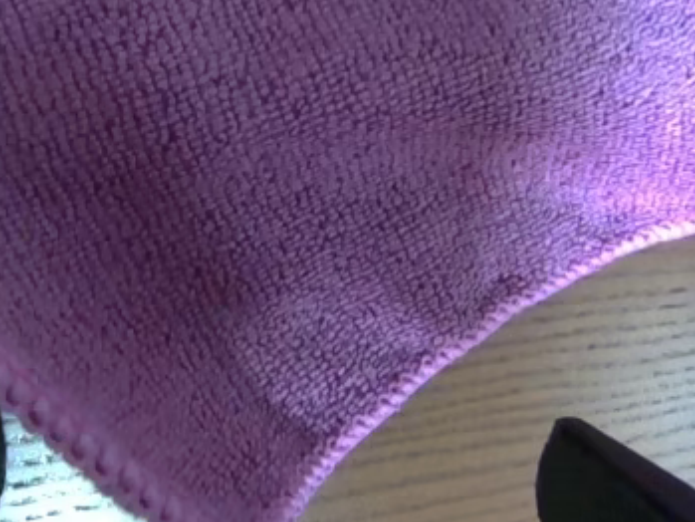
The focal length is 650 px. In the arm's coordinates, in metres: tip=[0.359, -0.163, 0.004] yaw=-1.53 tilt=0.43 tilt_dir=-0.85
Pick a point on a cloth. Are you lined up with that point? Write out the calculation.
Cloth: at (196, 120)
Where the gripper would land: (248, 429)
Error right in the image ≈ -0.006 m
Error up in the image ≈ 0.047 m
Image right, in the arm's axes = (cos(yaw), sin(yaw)) = (cos(-1.53), sin(-1.53)) = (0.041, -0.999)
Image up, in the arm's axes = (-sin(yaw), cos(yaw)) = (0.999, 0.041)
Move = error right * image right + error up * image up = -0.006 * (0.041, -0.999) + 0.047 * (0.999, 0.041) = (0.047, 0.008) m
New position = tip + move = (0.359, -0.163) + (0.047, 0.008) = (0.406, -0.155) m
Distance to move = sqrt(0.047^2 + 0.008^2) = 0.048 m
Lined up (within 0.02 m)? 0.048 >= 0.02, so no
